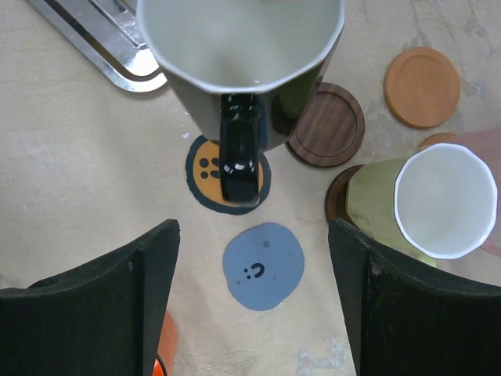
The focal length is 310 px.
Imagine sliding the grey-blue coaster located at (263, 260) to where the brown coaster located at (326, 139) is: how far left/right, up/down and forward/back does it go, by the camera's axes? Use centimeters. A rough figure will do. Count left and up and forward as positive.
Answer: [-7, +13, +1]
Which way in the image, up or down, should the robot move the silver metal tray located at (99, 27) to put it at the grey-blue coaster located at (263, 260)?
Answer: down
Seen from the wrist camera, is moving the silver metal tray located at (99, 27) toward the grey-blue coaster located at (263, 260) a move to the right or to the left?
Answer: right
